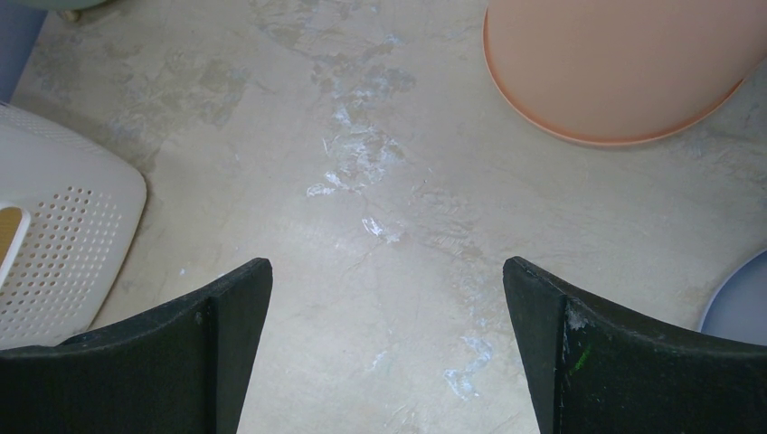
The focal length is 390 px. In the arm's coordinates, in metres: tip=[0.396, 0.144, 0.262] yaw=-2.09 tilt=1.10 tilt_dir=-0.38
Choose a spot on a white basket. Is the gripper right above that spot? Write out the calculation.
White basket: pixel (75, 189)
Where the gripper would land: (454, 284)
Error right in the image ≈ -0.383 m
Error up in the image ≈ 0.098 m
Image right, in the arm's axes = (cos(yaw), sin(yaw)) = (cos(-2.09), sin(-2.09)) = (-0.496, -0.868)
Image up, in the arm's axes = (-sin(yaw), cos(yaw)) = (0.868, -0.496)
Move = error right × image right + error up × image up = -0.383 × (-0.496, -0.868) + 0.098 × (0.868, -0.496) = (0.275, 0.284) m
Target = tip + move = (0.396, 0.144) + (0.275, 0.284) = (0.671, 0.428) m
Distance to move = √(0.275² + 0.284²) = 0.395 m
Lined up (within 0.02 m)? 0.395 ≥ 0.02, so no
